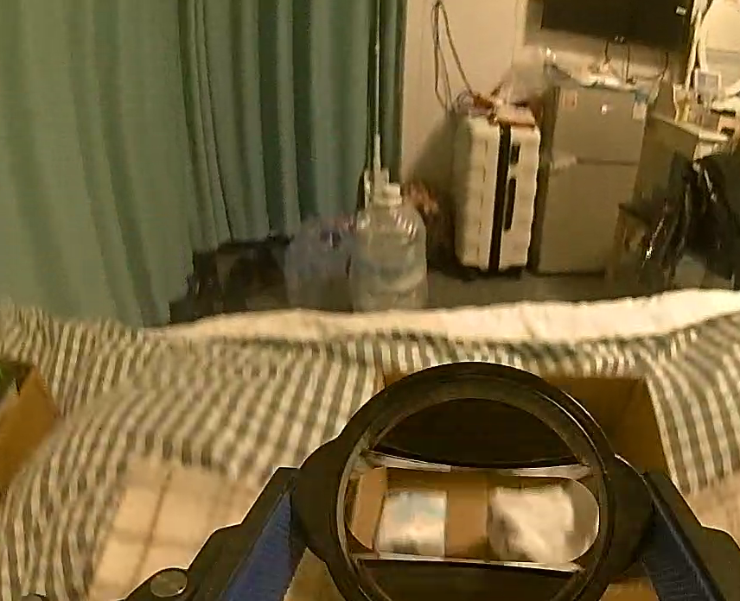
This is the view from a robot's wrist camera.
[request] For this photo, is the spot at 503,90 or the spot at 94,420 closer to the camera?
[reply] spot at 94,420
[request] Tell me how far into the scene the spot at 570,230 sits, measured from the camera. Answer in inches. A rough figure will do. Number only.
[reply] 80
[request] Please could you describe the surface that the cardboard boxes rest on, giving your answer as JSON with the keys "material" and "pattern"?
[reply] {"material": "fabric", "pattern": "checked"}
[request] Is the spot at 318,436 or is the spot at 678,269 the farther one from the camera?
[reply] spot at 678,269
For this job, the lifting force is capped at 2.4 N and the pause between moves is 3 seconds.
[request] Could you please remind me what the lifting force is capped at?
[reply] The lifting force is capped at 2.4 N.
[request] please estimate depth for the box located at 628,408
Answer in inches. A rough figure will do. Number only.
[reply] 16
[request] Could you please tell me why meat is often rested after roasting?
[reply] Resting lets the juices settle through the meat, so less is lost when it is carved.
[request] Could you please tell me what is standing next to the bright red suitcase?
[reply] The suitcase is white; a small fridge.
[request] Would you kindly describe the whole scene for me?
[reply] The view looks across a checked cloth with cardboard boxes on it, with part of a black and blue gripper in the foreground. Beyond it are green curtains, a large clear plastic bottle, a pale suitcase and a small refrigerator. A dark screen hangs on the wall above, and there is clutter on the furniture at the right.
